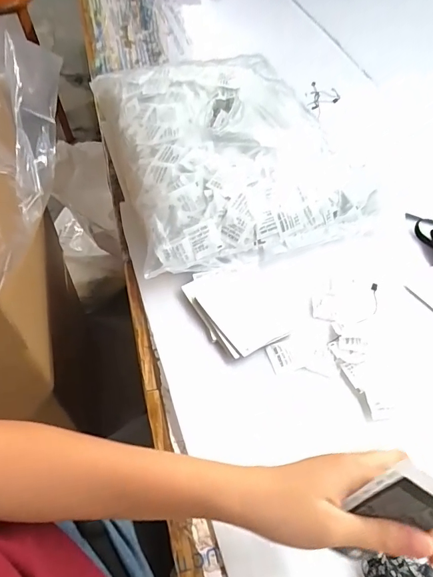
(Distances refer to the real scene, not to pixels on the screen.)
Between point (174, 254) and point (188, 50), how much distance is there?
0.84 meters

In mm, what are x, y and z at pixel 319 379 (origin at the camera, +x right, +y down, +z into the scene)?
(120, 106, 482)

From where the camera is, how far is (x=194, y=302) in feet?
1.75

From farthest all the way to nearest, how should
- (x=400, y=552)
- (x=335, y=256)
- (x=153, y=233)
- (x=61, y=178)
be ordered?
(x=61, y=178) > (x=335, y=256) > (x=153, y=233) > (x=400, y=552)

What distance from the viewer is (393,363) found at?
49.8 cm

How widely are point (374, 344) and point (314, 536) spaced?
0.988 ft

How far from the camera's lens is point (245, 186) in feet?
1.83

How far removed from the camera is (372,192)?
2.008 feet

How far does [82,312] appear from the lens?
141.9 centimetres

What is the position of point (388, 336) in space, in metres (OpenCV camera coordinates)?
(0.218, 0.060, 0.525)

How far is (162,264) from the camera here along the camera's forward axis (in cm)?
52.4

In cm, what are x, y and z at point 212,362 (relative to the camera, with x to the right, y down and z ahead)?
(-0.4, 9.0, 50.3)

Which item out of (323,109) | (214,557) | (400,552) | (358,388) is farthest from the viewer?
(323,109)

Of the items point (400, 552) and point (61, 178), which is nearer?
point (400, 552)

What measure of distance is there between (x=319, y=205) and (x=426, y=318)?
0.678 feet

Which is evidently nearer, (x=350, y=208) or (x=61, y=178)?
(x=350, y=208)

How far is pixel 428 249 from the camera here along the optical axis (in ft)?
2.05

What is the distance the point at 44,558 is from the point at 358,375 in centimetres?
35.1

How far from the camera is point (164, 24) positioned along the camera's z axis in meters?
1.22

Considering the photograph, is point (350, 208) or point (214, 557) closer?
point (214, 557)

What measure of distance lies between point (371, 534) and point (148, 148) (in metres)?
0.55

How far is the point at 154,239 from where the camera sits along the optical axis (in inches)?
20.87

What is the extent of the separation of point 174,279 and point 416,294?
332 millimetres
